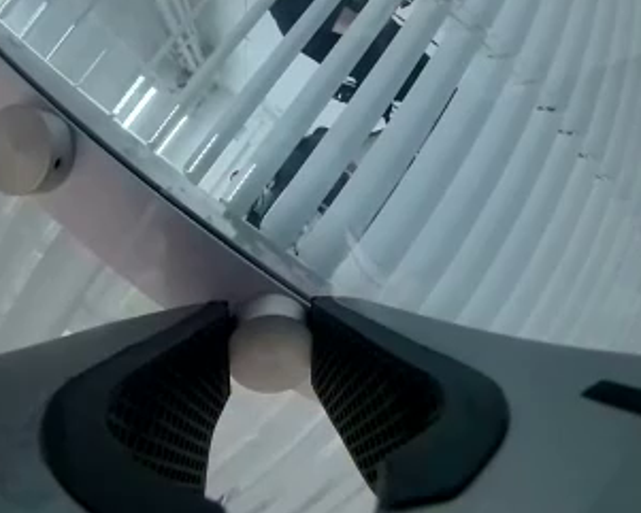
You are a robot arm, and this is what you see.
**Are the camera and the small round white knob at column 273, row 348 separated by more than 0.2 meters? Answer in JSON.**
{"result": false}

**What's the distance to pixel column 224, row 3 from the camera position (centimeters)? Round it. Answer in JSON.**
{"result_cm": 10}

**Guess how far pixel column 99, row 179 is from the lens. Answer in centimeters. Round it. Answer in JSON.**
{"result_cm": 9}

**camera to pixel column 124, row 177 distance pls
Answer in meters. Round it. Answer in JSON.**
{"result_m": 0.10}

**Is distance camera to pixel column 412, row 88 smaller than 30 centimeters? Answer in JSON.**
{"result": true}

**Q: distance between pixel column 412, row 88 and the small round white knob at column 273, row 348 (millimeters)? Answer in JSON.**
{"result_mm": 122}

